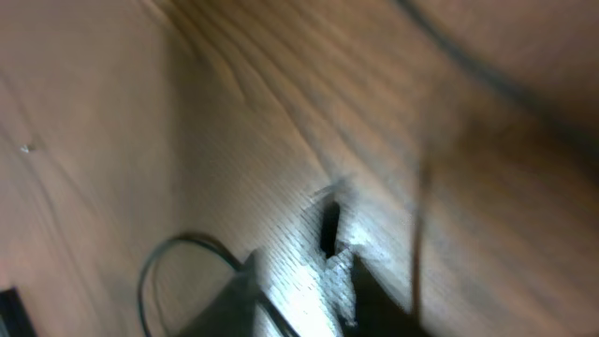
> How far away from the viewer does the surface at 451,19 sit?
14 centimeters
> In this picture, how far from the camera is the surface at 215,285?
22 centimeters
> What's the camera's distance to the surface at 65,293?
32 centimeters
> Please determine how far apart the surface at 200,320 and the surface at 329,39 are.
21 centimeters
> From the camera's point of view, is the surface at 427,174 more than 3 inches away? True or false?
true
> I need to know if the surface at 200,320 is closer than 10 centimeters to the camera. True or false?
false
